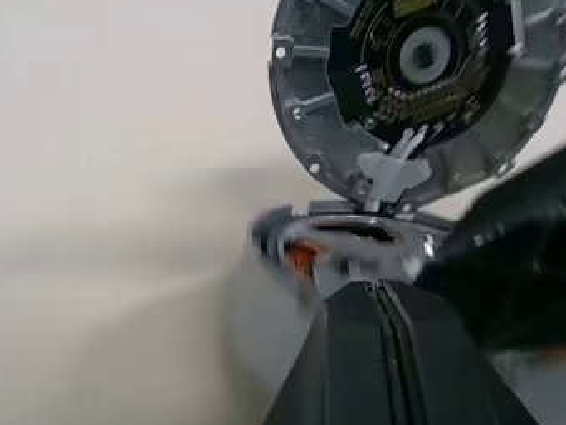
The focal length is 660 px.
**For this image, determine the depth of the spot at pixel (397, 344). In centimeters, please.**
7.1 centimeters

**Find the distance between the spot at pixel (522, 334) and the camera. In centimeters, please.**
10.7 centimeters

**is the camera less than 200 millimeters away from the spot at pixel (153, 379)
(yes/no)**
Yes

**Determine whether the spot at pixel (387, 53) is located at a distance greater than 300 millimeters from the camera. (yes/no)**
No

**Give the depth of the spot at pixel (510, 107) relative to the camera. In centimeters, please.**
15.0 centimeters

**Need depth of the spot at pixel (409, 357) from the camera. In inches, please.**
2.7 inches

